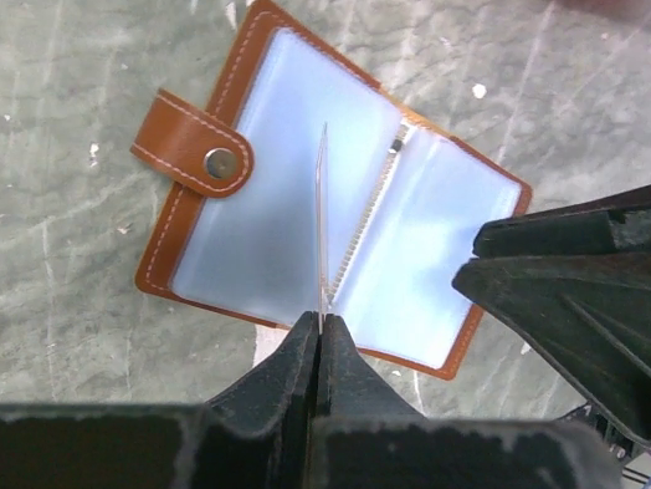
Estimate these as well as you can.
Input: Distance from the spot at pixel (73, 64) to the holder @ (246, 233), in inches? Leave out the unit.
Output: 2.8
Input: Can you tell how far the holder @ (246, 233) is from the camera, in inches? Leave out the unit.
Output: 6.8
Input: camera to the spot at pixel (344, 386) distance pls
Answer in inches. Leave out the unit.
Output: 3.7
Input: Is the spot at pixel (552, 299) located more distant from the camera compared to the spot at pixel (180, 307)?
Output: no
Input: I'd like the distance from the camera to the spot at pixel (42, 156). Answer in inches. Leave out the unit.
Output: 5.8
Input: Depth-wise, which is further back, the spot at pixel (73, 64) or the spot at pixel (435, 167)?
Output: spot at pixel (435, 167)
